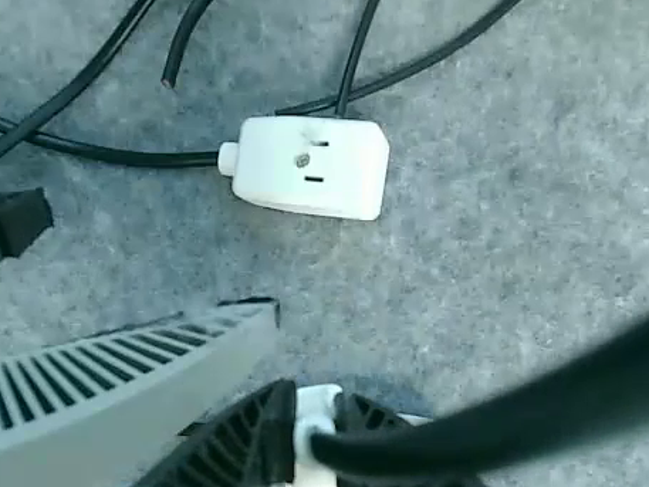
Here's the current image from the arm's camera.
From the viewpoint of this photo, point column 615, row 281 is 8.5 inches away.
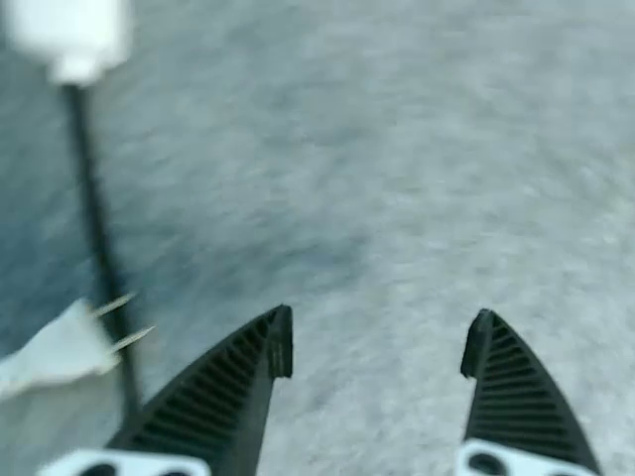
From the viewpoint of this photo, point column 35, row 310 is 5.8 inches away.
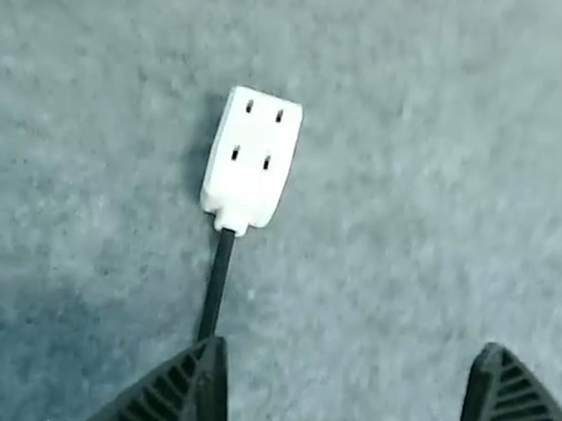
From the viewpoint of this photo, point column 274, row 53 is 9.6 inches away.
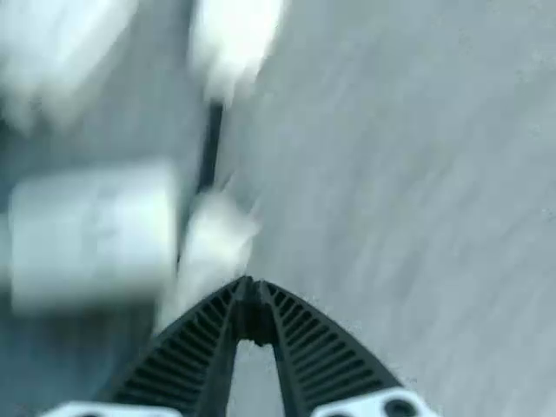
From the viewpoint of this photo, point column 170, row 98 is 7.0 inches away.
